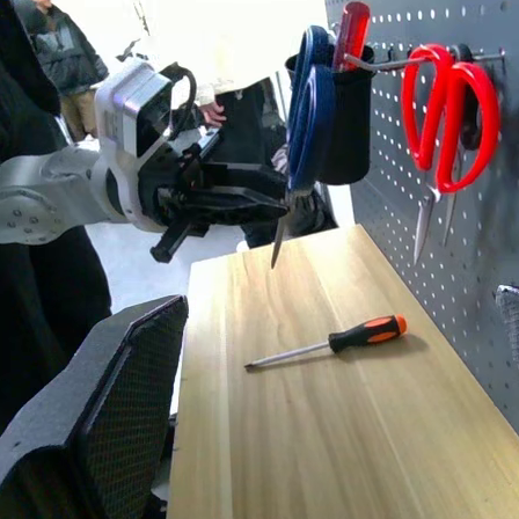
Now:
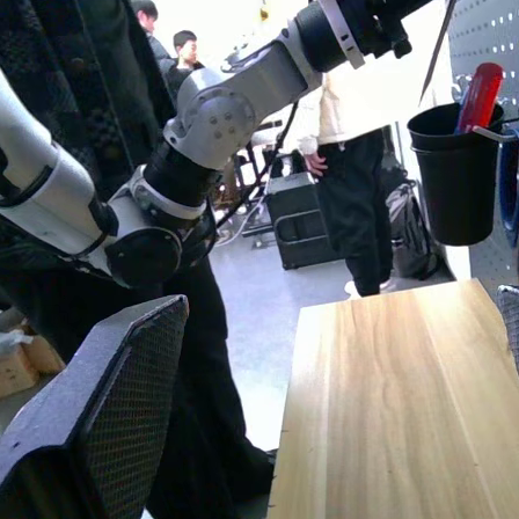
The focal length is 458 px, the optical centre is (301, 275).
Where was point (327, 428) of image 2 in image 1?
[226, 371]
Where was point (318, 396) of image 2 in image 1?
[215, 343]
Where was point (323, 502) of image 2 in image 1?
[227, 438]
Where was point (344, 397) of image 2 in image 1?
[241, 342]
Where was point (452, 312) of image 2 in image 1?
[338, 255]
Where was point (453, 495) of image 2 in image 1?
[346, 412]
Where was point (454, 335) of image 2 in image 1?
[341, 275]
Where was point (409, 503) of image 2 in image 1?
[308, 426]
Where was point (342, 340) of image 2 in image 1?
[235, 289]
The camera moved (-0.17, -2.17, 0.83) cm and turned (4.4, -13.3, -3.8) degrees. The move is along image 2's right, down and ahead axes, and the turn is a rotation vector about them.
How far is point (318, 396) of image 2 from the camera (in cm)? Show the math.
In image 1: (215, 343)
Lens distortion: small
Without the rotation = (215, 343) rotated by (-4.4, 13.3, 3.8) degrees = (316, 376)
Parallax in y = 376 - 396 = -20 px
Pixels from centre = 376 - 275 = 101 px
Depth = (focal length * move down - pixels from centre * move ahead) / parallax = (458 * (-2.17) - 101 * 0.83) / (-20) = (-993.86 - 83.83) / (-20) = -1077.69 / (-20) = 53.9 cm
